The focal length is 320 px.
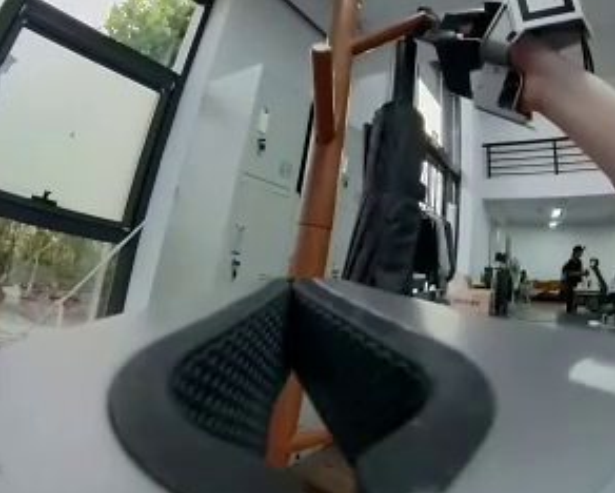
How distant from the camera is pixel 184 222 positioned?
1.266 metres

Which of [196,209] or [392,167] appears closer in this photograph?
[392,167]

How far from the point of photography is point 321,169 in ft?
0.912

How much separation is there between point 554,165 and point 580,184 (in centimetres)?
63.5

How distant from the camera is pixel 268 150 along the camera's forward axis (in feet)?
3.842

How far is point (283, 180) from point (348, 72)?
99.4 centimetres

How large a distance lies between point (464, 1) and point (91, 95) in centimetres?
248.1

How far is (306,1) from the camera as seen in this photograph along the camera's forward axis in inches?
66.44

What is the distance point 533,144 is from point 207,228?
7130 millimetres

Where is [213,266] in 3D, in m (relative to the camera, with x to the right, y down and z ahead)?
(-0.316, 0.076, 1.098)

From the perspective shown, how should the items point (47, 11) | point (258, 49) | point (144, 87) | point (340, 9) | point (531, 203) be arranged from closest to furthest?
1. point (340, 9)
2. point (47, 11)
3. point (144, 87)
4. point (258, 49)
5. point (531, 203)

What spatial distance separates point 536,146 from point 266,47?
653.6 cm

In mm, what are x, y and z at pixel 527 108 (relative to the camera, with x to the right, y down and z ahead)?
(228, -123, 267)

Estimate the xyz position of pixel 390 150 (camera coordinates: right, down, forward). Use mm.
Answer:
(83, -90, 297)

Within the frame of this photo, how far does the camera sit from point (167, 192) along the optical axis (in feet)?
4.636

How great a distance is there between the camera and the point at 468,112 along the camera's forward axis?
578.7cm

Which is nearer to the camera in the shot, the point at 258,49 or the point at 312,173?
the point at 312,173

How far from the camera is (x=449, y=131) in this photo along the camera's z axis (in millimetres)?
5387

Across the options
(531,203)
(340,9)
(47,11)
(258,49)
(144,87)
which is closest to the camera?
(340,9)

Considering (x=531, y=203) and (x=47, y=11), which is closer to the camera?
(x=47, y=11)

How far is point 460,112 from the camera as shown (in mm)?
5792

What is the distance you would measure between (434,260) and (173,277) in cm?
278.7

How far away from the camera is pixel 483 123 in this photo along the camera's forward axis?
19.883ft
